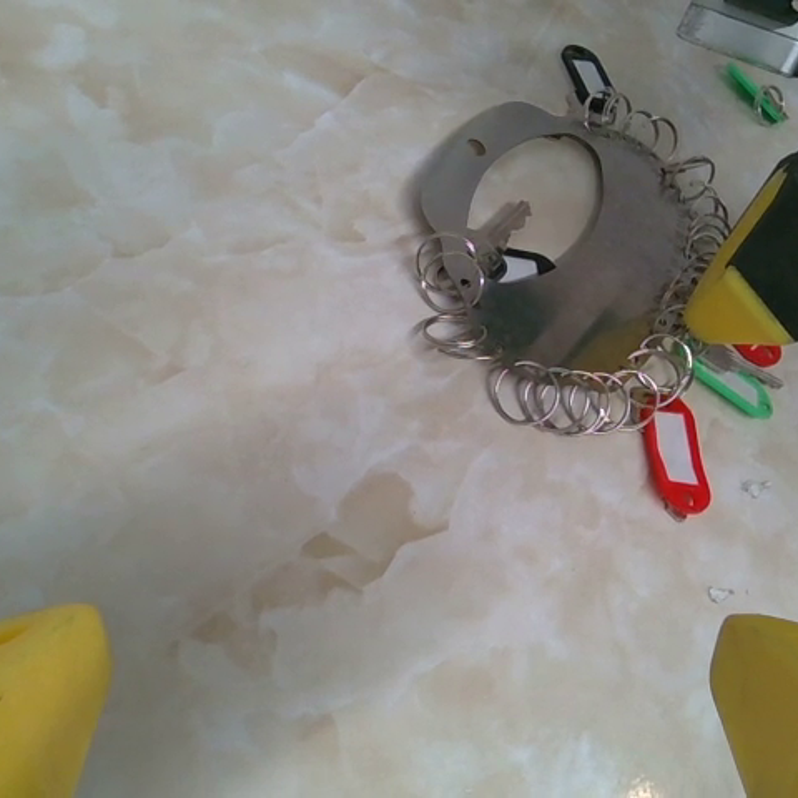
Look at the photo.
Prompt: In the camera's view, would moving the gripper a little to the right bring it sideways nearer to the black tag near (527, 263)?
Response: Yes.

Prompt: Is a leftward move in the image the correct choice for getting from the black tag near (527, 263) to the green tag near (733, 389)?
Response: No.

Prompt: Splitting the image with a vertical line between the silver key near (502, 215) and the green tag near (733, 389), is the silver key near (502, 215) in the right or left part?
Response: Left.

